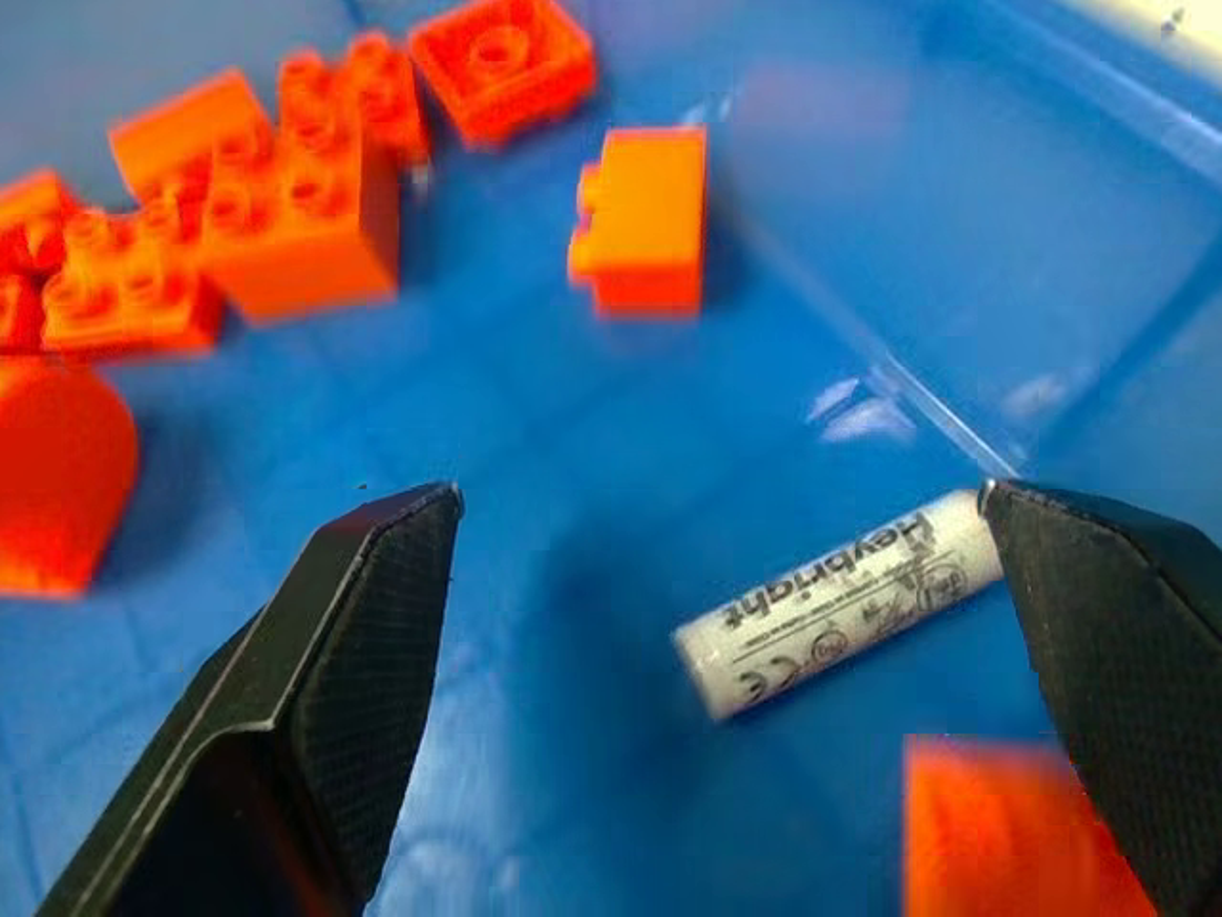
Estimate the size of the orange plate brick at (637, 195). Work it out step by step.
True size ≈ 3.6 cm
Endpoints: (635, 316), (639, 129)
Size in pixels = √((639 - 635)² + (316 - 129)²) = 187 px
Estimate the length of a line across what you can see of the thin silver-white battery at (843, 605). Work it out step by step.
True size ≈ 1.4 cm
Endpoints: (820, 558), (865, 648)
Size in pixels = √((865 - 820)² + (648 - 558)²) = 101 px
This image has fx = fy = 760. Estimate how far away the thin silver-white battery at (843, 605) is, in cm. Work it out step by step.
Distance from the camera = focal length × true size / size in pixels = 760 × 1.4 / 101 = 10.5 cm
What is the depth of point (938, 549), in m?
0.11
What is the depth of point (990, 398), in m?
0.12
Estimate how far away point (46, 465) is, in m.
0.12
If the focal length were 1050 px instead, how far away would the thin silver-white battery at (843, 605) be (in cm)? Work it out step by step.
Distance from the camera = focal length × true size / size in pixels = 1050 × 1.4 / 101 = 14.6 cm
